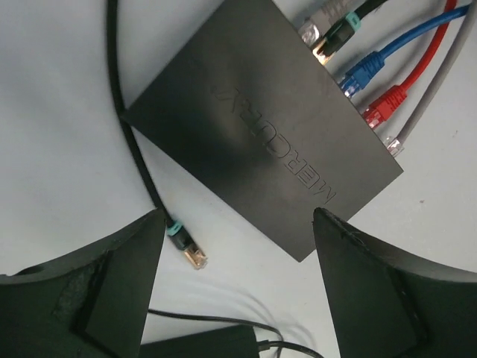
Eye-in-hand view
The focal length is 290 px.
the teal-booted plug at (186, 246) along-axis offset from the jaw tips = 22 mm
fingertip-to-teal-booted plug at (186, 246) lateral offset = left by 40 mm
